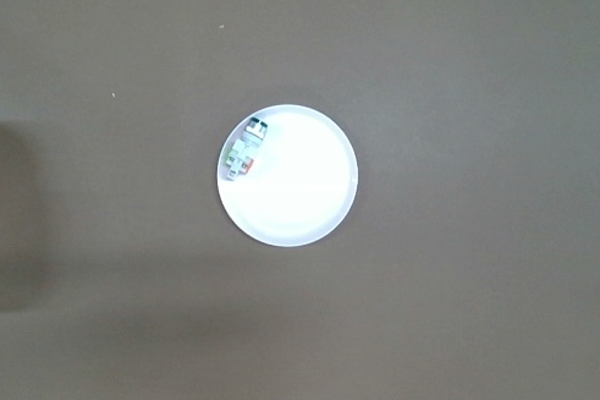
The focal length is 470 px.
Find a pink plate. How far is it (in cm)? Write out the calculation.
Location: (310, 191)
Edges: (287, 104), (287, 246)
Size in pixels = 246 - 104 = 142 px
Real size ~ 18.6 cm
Depth = focal length * real size / size in pixels = 470 * 18.6 / 142 = 61.6 cm
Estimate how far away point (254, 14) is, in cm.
61.2
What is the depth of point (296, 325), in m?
0.66
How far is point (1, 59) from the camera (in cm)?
61.3
